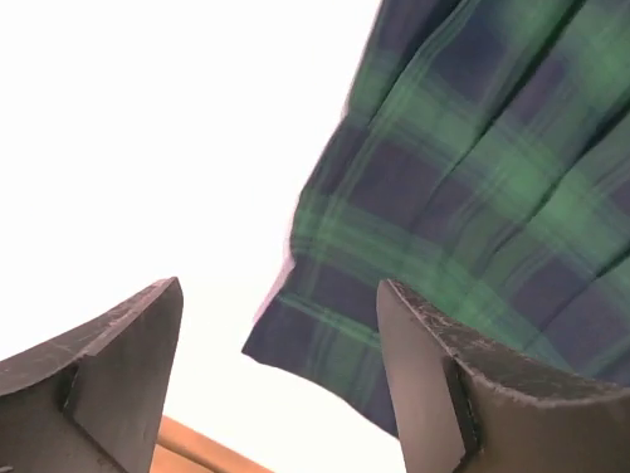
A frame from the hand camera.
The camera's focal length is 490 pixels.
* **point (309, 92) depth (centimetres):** 26.0
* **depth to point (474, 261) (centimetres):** 26.1
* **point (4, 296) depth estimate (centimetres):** 25.3
